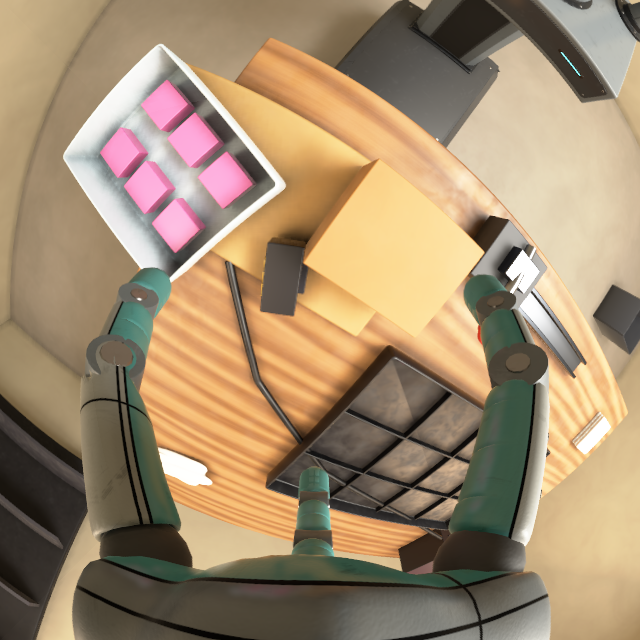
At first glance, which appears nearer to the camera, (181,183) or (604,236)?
(181,183)

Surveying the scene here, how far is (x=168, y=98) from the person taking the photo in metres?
0.29

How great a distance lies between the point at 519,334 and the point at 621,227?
86.13 inches

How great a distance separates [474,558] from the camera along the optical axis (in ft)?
0.11

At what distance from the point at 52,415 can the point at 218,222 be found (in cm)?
171.8

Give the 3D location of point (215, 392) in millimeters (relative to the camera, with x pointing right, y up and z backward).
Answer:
(-216, -150, -567)

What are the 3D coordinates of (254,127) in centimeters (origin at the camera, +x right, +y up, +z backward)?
(-9.5, 27.9, -35.6)

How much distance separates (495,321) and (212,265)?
0.45m

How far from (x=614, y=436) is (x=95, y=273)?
12.391ft

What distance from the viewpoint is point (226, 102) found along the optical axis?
33.5cm

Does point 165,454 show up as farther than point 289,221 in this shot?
Yes

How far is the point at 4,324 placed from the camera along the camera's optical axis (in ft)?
3.94

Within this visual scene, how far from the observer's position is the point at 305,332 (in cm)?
51.1

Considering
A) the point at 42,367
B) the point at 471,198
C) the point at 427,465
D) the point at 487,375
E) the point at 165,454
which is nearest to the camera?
the point at 471,198

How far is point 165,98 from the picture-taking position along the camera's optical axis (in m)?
0.29

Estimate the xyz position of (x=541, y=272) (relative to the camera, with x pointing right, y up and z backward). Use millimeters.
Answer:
(384, 82, -404)

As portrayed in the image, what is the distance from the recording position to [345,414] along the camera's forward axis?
58.8cm

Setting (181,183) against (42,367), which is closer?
(181,183)

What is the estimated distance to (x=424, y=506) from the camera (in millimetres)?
789

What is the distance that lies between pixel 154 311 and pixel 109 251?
146.0 cm

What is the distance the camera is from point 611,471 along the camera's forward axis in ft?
4.16

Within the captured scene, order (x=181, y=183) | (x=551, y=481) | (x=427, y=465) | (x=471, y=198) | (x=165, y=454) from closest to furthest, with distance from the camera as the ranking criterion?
(x=181, y=183), (x=471, y=198), (x=165, y=454), (x=427, y=465), (x=551, y=481)

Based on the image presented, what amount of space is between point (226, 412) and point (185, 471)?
260 mm
